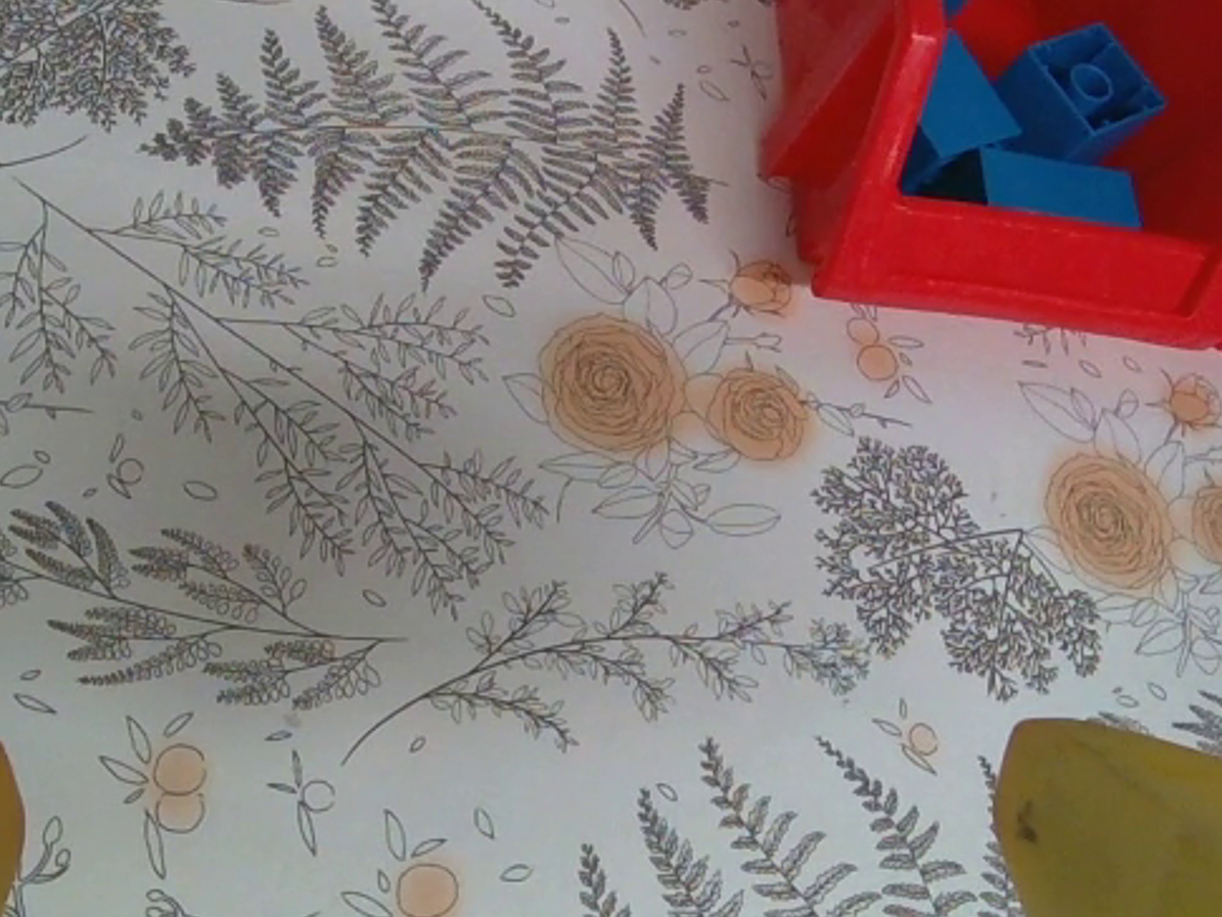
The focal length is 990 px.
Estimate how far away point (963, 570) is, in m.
0.259
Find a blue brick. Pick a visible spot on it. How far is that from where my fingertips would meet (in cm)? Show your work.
Where the fingertips would meet: pixel (506, 778), depth ≈ 9.4 cm
Blue brick: pixel (1079, 96), depth ≈ 27.3 cm
Ahead = object depth - fingertip depth = 27.3 - 9.4 = 17.9 cm
Right of the fingertips ≈ 16.4 cm
Down from the fingertips ≈ -12.5 cm
Total distance = sqrt(ahead^2 + right^2 + down^2) = sqrt(17.9^2 + 16.4^2 + (-12.5)^2) = 27.3 cm
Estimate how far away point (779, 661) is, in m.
0.240
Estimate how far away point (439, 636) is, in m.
0.227
